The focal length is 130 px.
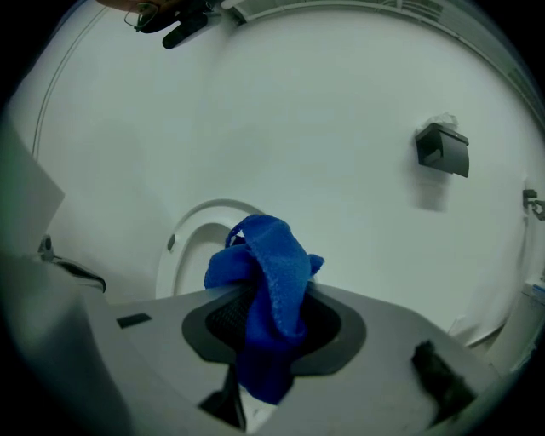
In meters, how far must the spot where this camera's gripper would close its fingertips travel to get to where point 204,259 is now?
0.150

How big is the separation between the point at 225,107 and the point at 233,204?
19.15 inches

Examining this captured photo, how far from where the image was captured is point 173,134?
43.7 cm

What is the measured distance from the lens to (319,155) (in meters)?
0.298

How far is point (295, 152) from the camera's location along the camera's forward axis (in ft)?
1.023

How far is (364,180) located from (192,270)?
1.382 feet

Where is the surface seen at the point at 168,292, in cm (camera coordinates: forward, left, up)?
(21.6, 23.9, -16.9)

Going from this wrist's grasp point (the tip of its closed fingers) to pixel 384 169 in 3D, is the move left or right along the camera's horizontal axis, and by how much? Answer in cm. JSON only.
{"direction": "right", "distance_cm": 28.8}

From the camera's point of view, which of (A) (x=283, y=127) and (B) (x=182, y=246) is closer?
(B) (x=182, y=246)

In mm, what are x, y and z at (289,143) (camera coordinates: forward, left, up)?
(318, -42, 200)

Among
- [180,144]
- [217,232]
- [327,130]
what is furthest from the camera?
[180,144]

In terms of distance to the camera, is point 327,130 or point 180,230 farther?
point 327,130

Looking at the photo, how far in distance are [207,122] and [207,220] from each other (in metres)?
0.460

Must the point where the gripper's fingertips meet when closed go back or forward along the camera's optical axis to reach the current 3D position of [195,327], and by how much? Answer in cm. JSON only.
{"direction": "back", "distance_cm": 6.7}

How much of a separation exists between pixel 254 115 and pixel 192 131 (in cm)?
26.9

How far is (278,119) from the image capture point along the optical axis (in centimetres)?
33.7

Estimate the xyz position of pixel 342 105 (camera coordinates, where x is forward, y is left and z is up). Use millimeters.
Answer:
(305, -219, 361)

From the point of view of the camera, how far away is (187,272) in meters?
0.212

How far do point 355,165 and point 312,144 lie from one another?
0.122 m

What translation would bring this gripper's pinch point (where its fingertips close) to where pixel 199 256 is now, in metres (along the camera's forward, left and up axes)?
(0.099, 0.126, -0.017)

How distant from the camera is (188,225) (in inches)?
8.39

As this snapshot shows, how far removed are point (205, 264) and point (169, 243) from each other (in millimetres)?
105

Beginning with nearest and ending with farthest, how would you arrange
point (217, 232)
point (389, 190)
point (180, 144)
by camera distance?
point (217, 232) → point (389, 190) → point (180, 144)

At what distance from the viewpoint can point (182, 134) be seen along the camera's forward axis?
0.423 m

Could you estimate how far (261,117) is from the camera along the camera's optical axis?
0.351m

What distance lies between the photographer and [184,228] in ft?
0.712

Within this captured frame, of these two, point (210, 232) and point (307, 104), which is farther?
point (307, 104)
